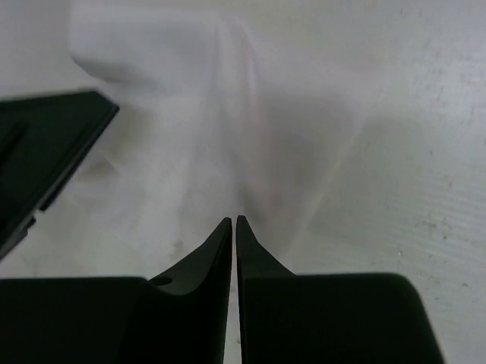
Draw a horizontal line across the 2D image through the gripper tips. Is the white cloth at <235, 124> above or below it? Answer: above
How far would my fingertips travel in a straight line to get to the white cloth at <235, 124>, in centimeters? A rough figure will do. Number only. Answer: 6
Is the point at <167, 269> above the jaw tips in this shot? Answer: no
